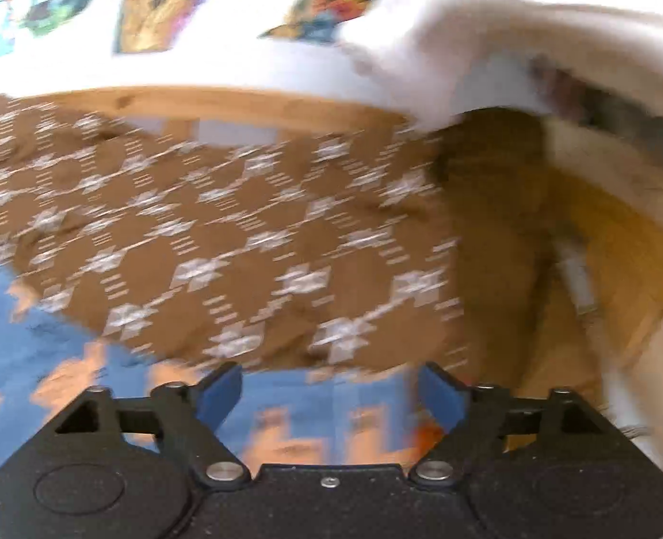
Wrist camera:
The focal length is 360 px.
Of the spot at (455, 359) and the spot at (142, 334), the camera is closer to the spot at (455, 359).
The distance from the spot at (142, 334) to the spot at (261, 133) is 34.7 cm.
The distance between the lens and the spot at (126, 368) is 23.2 cm.
